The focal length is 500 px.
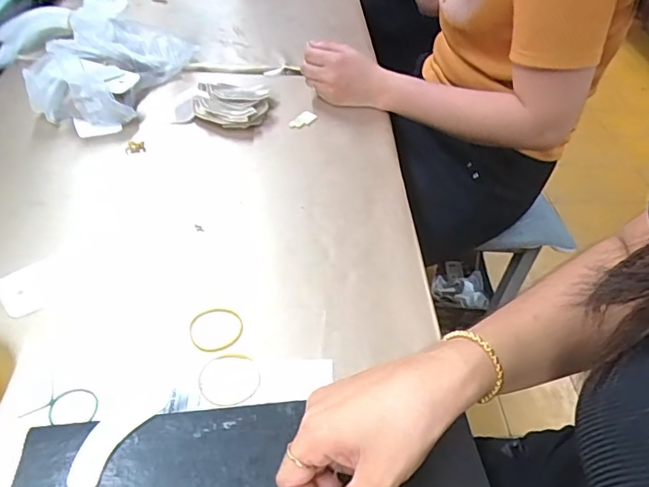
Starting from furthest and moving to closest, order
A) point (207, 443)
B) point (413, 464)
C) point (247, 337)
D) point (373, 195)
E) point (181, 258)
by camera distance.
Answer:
point (373, 195), point (181, 258), point (247, 337), point (207, 443), point (413, 464)

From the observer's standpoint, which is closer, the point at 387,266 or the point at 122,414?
the point at 122,414

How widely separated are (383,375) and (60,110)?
521 mm

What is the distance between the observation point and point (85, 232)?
0.500 metres

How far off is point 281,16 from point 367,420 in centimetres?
73.0

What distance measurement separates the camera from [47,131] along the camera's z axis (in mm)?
601

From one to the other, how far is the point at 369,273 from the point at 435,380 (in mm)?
206

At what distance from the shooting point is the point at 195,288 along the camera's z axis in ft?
1.498

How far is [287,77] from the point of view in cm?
72.7

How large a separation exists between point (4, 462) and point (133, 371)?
9.9 centimetres

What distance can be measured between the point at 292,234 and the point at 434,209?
0.297 meters

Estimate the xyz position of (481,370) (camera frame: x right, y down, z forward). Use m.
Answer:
(0.091, 0.074, 0.290)

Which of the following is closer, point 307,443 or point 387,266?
point 307,443

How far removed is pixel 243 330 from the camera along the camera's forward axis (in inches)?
16.90

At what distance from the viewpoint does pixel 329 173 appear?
58.7 centimetres

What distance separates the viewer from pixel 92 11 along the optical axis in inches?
26.70

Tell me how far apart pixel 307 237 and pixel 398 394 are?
254 millimetres

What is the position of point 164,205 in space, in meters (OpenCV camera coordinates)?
(-0.172, -0.041, 0.539)

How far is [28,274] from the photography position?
454 mm

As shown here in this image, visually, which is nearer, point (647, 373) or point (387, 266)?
point (647, 373)

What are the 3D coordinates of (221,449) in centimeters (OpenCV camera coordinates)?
(-6.9, 13.8, 33.7)

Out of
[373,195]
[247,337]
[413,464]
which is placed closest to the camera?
[413,464]

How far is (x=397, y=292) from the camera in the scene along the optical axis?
18.53 inches
